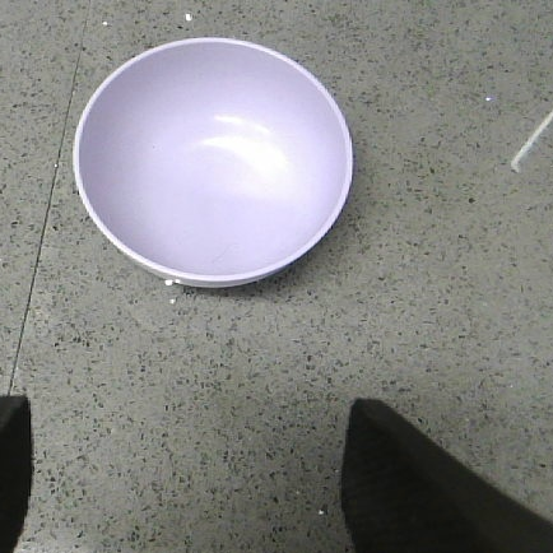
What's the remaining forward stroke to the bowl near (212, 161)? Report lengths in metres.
0.25
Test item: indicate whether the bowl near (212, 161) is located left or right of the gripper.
right
